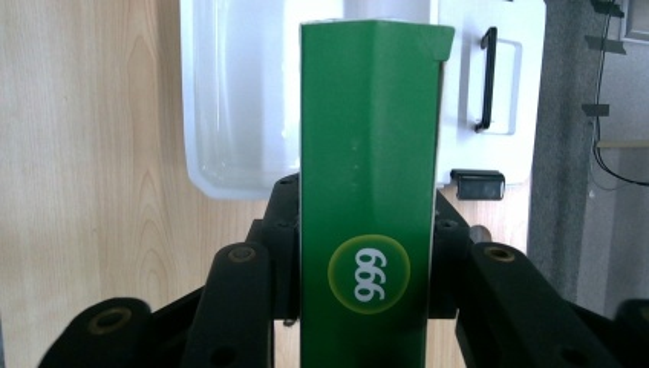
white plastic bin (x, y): 238,100
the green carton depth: 7.1 cm
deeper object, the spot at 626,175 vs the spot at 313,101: The spot at 626,175
